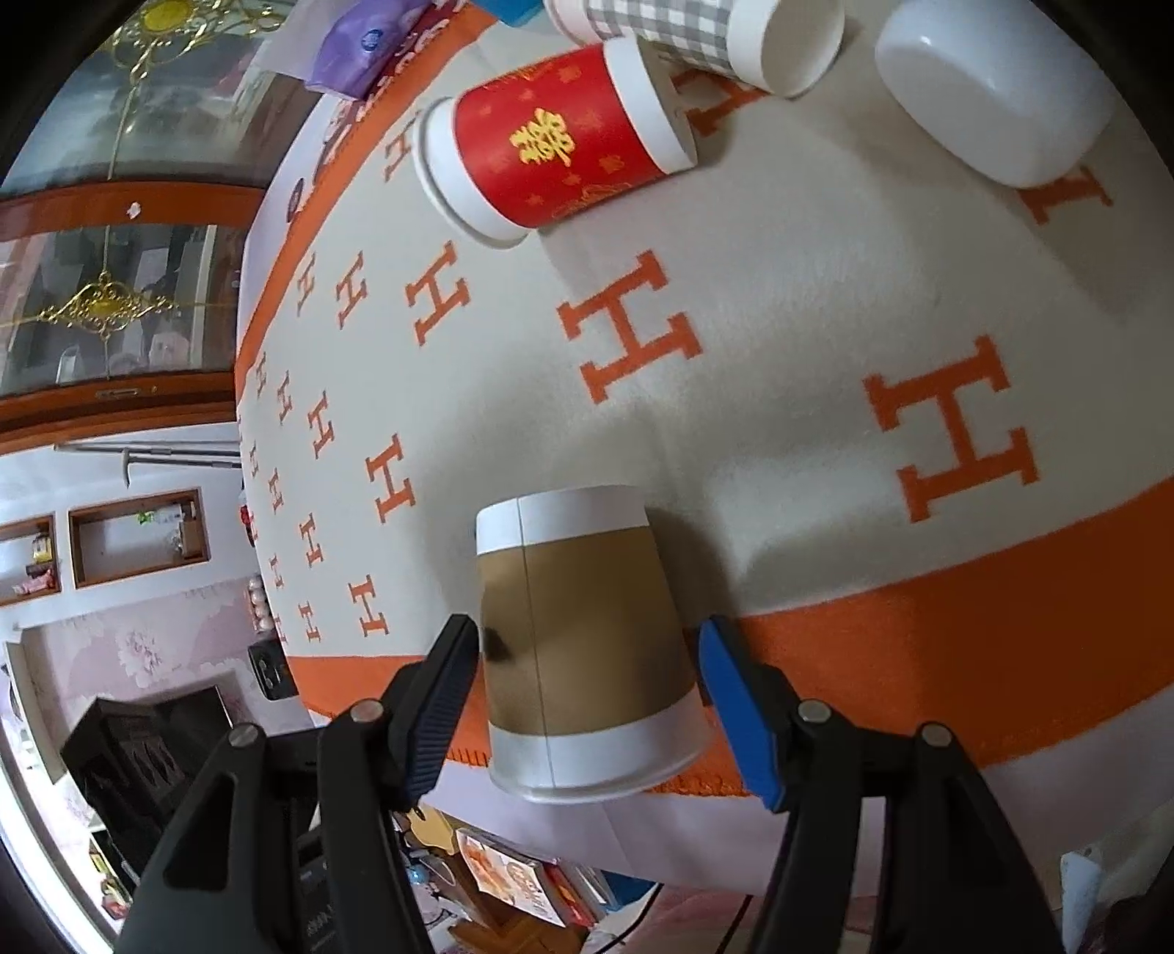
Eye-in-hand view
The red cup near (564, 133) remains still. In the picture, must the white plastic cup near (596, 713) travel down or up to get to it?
Up.
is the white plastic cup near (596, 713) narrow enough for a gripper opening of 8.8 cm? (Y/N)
Y.
